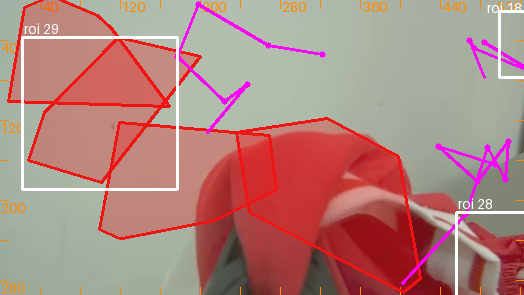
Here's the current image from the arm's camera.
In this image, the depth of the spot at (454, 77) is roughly 102.7 centimetres.
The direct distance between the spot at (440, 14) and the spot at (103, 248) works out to 87.5 centimetres.
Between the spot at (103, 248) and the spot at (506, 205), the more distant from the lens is the spot at (506, 205).
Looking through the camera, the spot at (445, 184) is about 110.7 centimetres away.
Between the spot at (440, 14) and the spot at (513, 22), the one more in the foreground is the spot at (440, 14).
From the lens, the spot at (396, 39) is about 83.3 centimetres away.
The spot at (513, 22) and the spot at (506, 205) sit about 71.6 centimetres from each other.
